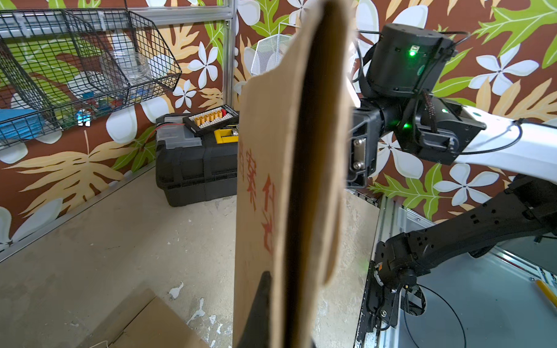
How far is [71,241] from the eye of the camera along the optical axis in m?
0.479

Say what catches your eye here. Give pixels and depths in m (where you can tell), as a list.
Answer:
- black toolbox (193, 165): 0.499 m
- file bag (291, 177)

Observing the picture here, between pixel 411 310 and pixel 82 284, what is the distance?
2.451 feet

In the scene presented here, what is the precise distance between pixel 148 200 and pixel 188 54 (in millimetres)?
440

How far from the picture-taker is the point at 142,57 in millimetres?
467

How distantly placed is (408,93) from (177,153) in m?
0.458

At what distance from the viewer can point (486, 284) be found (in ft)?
1.997

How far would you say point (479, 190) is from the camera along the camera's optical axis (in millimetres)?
604

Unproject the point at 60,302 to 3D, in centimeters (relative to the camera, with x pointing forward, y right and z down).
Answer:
(40.4, -42.2, 23.3)

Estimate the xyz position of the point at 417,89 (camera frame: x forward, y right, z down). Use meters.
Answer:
(0.230, 0.158, -0.090)

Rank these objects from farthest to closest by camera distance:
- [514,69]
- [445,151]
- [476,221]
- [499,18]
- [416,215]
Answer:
1. [416,215]
2. [514,69]
3. [499,18]
4. [476,221]
5. [445,151]

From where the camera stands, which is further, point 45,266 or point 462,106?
point 45,266

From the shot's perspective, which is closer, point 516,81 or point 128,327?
point 128,327

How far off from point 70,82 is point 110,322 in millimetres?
462

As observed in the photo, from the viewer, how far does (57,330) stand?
14.87 inches

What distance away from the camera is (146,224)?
537mm

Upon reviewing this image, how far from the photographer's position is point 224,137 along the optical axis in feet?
1.787

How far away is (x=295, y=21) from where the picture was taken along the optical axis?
0.615m
